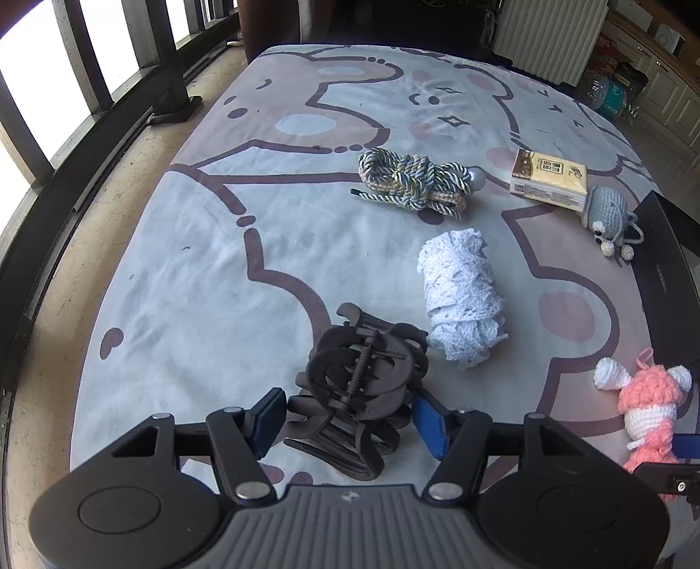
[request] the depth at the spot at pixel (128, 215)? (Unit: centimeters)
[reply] 30.9 cm.
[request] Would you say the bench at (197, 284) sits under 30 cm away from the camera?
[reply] Yes.
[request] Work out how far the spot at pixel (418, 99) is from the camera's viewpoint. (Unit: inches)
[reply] 12.8 in.
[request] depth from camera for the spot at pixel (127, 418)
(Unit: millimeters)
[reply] 169 mm.
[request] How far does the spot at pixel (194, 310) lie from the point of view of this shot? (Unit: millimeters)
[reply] 201 mm.
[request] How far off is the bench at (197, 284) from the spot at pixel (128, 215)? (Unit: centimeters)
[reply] 21.1 cm.
